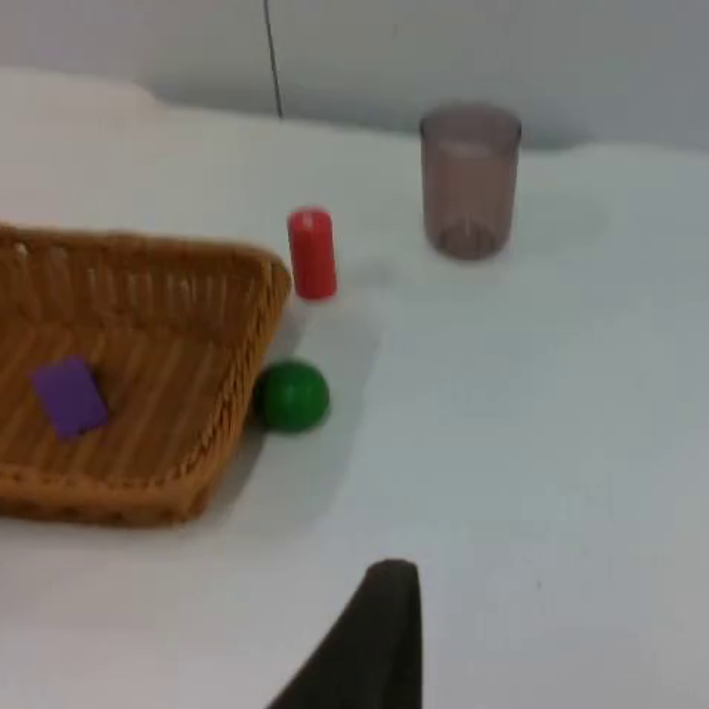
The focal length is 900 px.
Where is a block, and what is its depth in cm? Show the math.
Position in the image: (67, 398)
Opposite edges: (56, 362), (84, 432)
Size in pixels = √((84 − 56)² + (432 − 362)²) = 75 px
Actual size ≈ 4.3 cm
Depth = focal length × actual size ÷ size in pixels = 900 × 4.3 ÷ 75 = 51.6 cm
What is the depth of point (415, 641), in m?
0.100
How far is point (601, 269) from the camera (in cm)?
65.8
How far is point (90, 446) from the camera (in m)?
0.515
